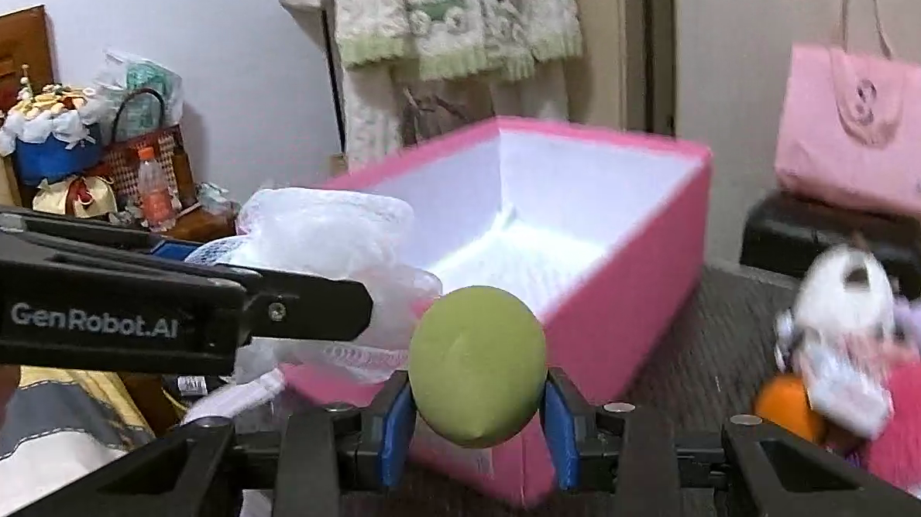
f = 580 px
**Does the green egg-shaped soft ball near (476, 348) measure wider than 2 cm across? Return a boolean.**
True

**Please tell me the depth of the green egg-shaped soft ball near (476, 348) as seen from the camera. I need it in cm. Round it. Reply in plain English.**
In this image, the depth of the green egg-shaped soft ball near (476, 348) is roughly 13 cm.

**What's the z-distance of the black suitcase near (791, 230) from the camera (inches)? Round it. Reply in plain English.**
From the viewpoint of this photo, the black suitcase near (791, 230) is 35 in away.

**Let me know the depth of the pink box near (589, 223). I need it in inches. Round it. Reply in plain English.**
In camera coordinates, the pink box near (589, 223) has a depth of 20 in.

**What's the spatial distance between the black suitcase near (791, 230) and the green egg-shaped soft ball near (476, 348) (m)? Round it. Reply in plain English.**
Going straight from the black suitcase near (791, 230) to the green egg-shaped soft ball near (476, 348) covers 0.93 m.

